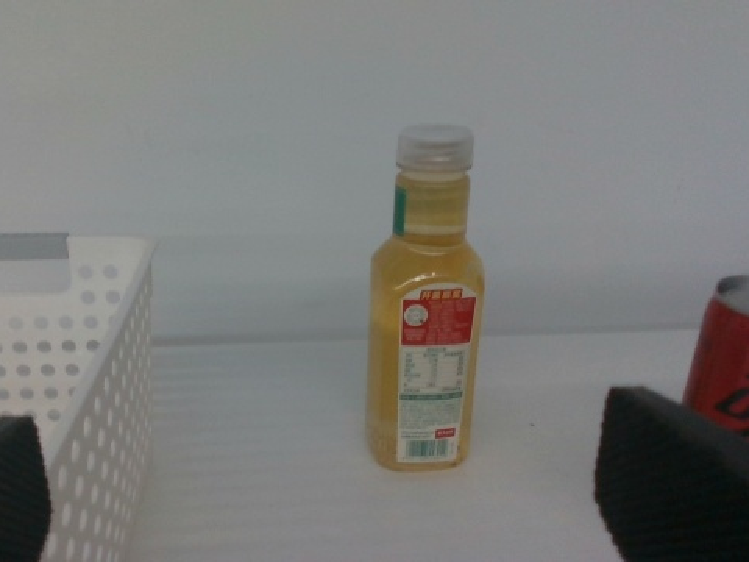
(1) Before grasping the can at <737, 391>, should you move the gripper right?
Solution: Yes
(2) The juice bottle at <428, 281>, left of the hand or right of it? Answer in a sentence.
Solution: The side of the gripper that the juice bottle at <428, 281> is on is the right.
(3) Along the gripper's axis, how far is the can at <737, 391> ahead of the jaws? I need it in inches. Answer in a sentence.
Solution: Along where the gripper points, the separation between its tips and the can at <737, 391> is 6.7in.
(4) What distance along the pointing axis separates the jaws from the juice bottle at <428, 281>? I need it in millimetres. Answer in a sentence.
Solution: The forward offset of the juice bottle at <428, 281> from the gripper's fingertips along the gripper's pointing direction is 255mm.
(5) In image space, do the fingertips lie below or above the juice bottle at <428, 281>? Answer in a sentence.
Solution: The fingertips appear below the juice bottle at <428, 281> in the picture.
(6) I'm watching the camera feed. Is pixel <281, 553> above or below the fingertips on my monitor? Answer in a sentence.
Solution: In the frame, pixel <281, 553> is below the fingertips.
